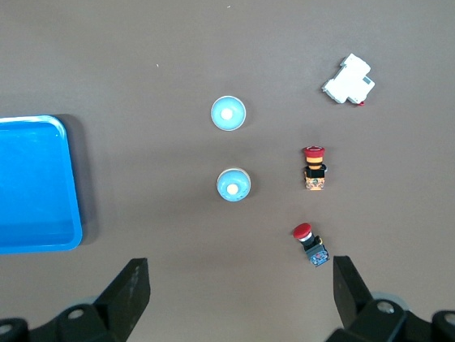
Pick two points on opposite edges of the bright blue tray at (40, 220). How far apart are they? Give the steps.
Actual size ≈ 26.5 cm
Opposite edges: (34, 116), (41, 251)
Size in pixels = √((41 − 34)² + (251 − 116)²) = 135 px
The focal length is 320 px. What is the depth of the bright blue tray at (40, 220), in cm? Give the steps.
Depth = focal length × actual size / size in pixels = 320 × 26.5 / 135 = 62.8 cm
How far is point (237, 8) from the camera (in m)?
0.558
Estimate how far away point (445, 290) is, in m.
0.627
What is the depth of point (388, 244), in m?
0.616
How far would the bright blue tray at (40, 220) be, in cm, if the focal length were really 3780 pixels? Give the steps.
Depth = focal length × actual size / size in pixels = 3780 × 26.5 / 135 = 742.0 cm
